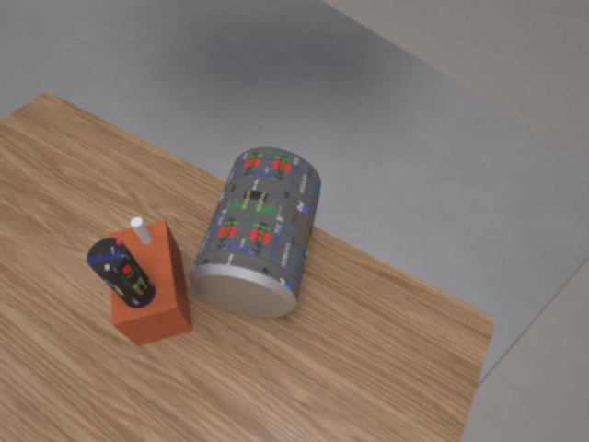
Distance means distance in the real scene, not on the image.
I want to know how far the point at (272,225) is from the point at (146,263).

9.0cm.

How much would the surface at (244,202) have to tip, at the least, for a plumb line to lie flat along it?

75°.

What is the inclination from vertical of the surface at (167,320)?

0°.

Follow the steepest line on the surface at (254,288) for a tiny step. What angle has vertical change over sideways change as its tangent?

90°.

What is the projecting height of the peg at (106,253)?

5.3cm.

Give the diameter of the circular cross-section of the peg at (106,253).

2.0cm.

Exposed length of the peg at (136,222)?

2.2cm.

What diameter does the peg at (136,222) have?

0.7cm.

